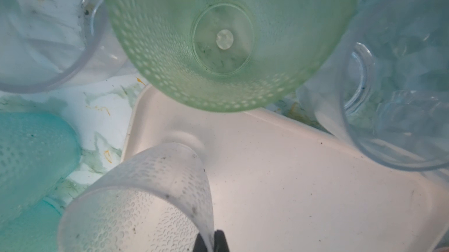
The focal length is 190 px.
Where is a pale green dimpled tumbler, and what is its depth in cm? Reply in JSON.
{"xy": [227, 31], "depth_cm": 15.0}
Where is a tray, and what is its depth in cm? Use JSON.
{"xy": [333, 225], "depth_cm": 17.7}
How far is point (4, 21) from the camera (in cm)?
16.0
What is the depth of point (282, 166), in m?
0.168
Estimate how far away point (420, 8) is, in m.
0.139
